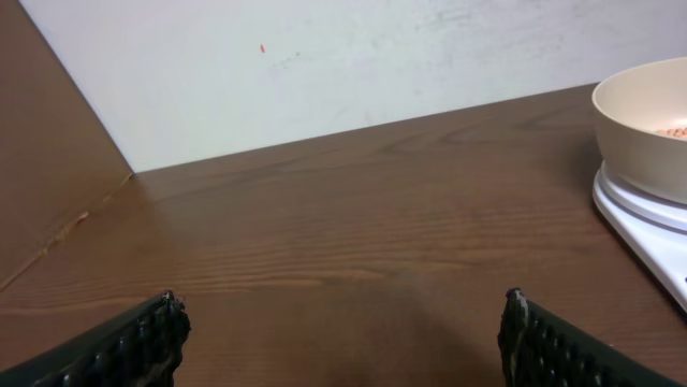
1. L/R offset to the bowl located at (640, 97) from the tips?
right 10.7 in
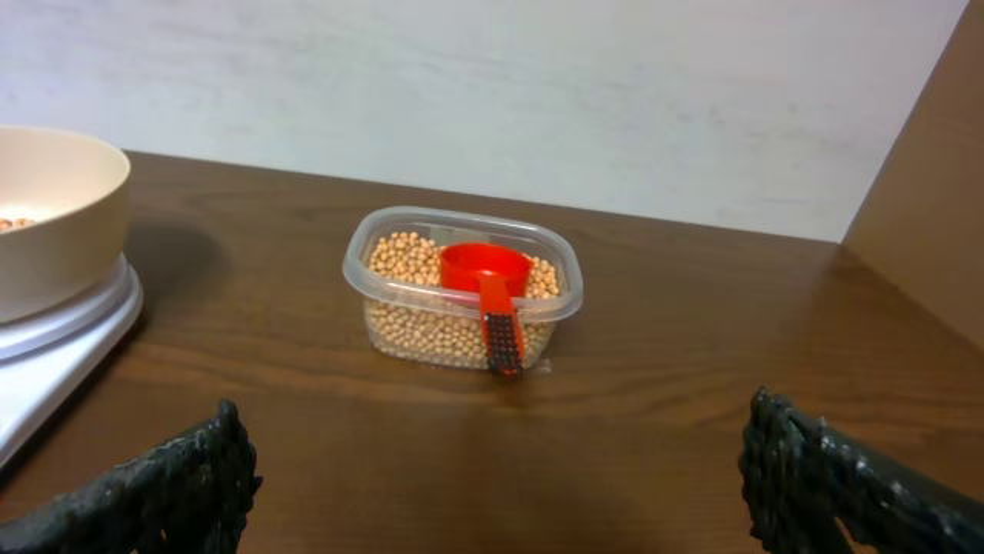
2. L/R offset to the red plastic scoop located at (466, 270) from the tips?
left 0.6 in
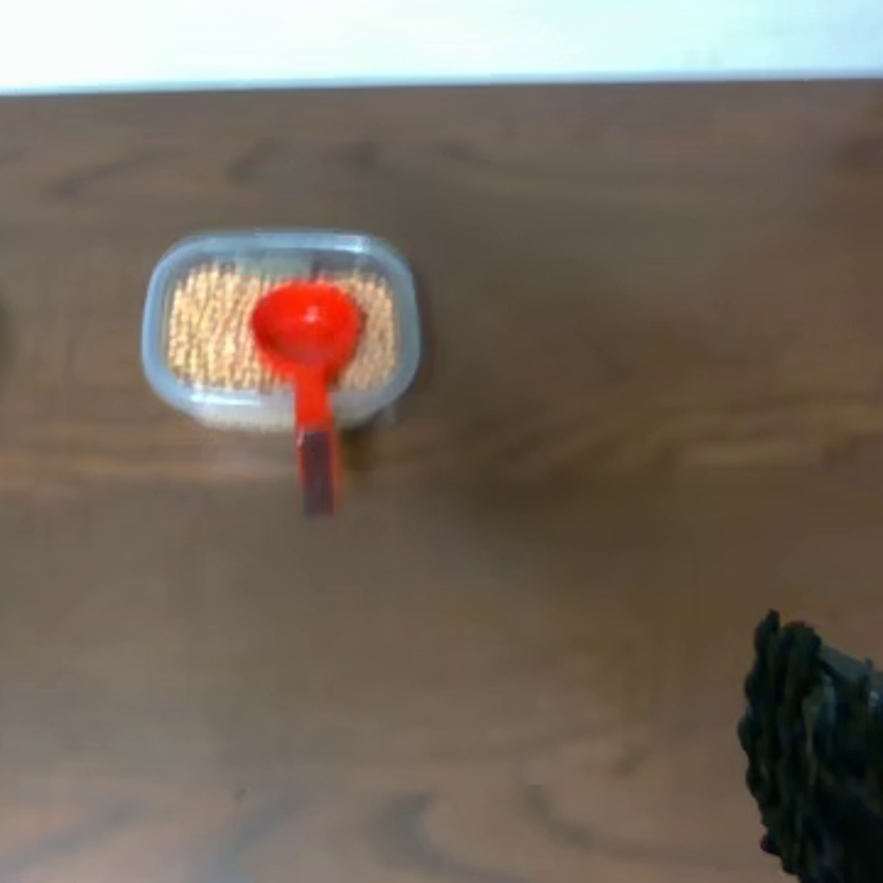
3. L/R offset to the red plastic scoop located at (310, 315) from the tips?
left 0.5 in
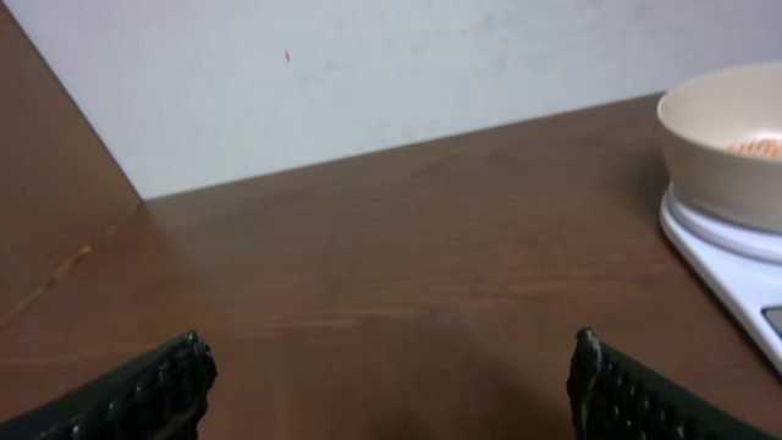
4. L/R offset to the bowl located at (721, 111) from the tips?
right 10.7 in
